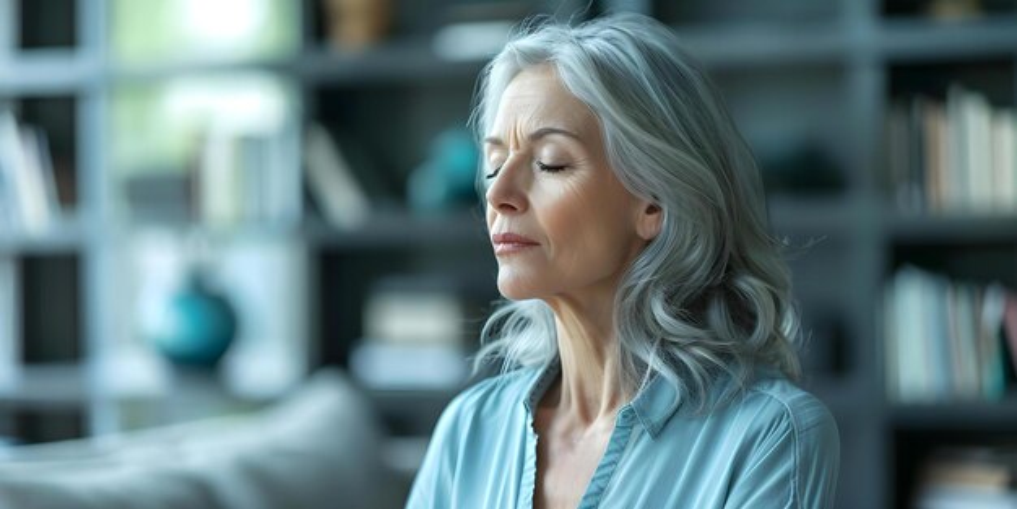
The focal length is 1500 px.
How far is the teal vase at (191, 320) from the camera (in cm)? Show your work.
Edge pixels: (224, 296), (168, 359)
True size ~ 21.1 cm
Size in pixels = sqrt((224 - 168)**2 + (359 - 296)**2) = 84 px
Depth = focal length * true size / size in pixels = 1500 * 21.1 / 84 = 376.8 cm
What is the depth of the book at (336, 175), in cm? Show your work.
Edge pixels: (305, 129), (360, 225)
True size ~ 28.4 cm
Size in pixels = sqrt((360 - 305)**2 + (225 - 129)**2) = 111 px
Depth = focal length * true size / size in pixels = 1500 * 28.4 / 111 = 383.8 cm
